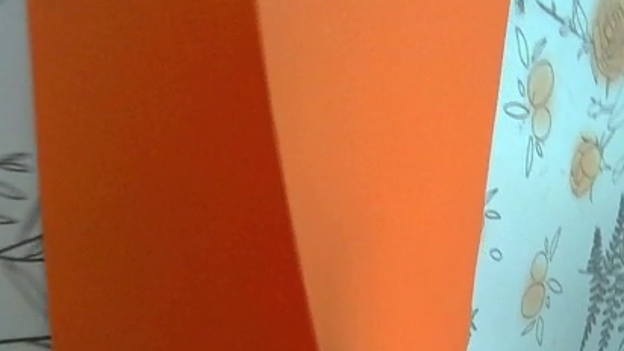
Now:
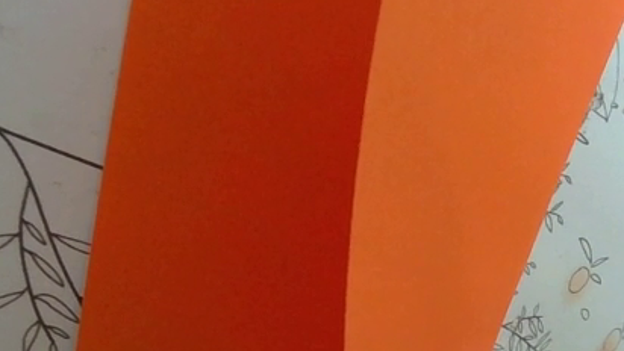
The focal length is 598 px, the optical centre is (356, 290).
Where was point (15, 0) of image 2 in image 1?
out of view
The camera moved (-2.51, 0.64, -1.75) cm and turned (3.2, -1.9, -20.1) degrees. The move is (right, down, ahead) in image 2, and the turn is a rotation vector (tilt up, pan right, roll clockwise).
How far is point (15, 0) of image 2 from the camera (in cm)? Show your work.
In image 1: out of view, so can't triangulate
Depth: about 6.8 cm
